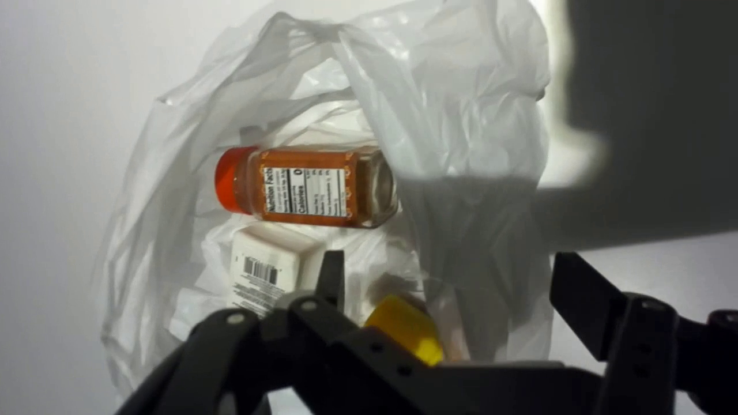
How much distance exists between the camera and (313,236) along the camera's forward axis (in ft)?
0.933

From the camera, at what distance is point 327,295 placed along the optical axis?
4.95 inches

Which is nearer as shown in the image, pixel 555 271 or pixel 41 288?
pixel 555 271

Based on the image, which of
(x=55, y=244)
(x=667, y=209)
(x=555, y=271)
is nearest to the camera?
(x=555, y=271)

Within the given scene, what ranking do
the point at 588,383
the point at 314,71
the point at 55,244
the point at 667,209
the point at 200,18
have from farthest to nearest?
the point at 55,244, the point at 200,18, the point at 314,71, the point at 667,209, the point at 588,383

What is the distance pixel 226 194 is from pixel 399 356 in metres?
0.209

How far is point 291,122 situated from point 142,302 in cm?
15.3

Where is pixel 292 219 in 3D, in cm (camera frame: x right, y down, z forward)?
(-4.6, 0.6, 24.9)

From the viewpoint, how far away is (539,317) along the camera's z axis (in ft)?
0.780

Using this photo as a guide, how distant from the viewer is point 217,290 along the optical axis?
30.6 cm

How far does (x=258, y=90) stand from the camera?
24.3 centimetres

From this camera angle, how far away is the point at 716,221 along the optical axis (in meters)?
0.206

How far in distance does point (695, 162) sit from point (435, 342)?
156 millimetres

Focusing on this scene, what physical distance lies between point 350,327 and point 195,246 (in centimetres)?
24.1

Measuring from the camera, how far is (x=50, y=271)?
43.2 centimetres

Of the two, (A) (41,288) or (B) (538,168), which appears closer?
(B) (538,168)

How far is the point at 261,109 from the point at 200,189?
86mm

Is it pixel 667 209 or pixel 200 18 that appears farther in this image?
pixel 200 18

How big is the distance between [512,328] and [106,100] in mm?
350

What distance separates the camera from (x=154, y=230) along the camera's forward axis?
26.9 cm

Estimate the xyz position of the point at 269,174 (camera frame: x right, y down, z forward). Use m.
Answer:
(-0.058, -0.021, 0.246)

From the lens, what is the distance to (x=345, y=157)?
229mm

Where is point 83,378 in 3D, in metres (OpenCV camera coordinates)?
(-0.310, 0.182, 0.457)
